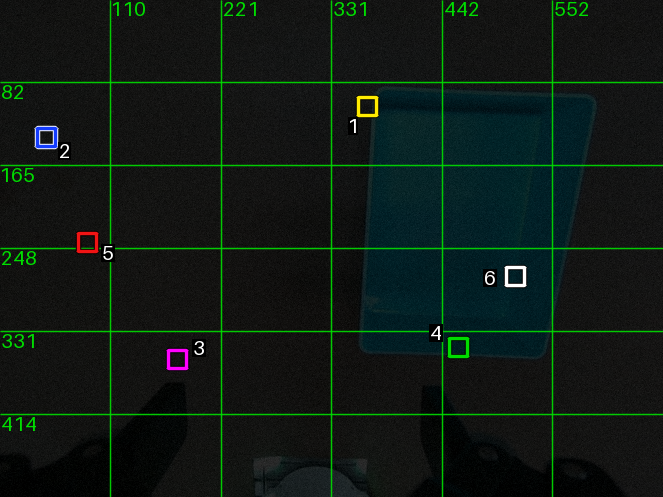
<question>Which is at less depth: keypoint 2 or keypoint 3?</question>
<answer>keypoint 2</answer>
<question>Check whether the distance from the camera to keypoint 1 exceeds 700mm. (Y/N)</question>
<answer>N</answer>
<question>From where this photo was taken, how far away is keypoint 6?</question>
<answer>approx. 582mm</answer>
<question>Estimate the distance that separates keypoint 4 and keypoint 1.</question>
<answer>approx. 339mm</answer>
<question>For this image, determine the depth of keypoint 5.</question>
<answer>approx. 583mm</answer>
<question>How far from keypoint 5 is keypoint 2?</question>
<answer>approx. 153mm</answer>
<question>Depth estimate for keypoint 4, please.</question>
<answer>approx. 525mm</answer>
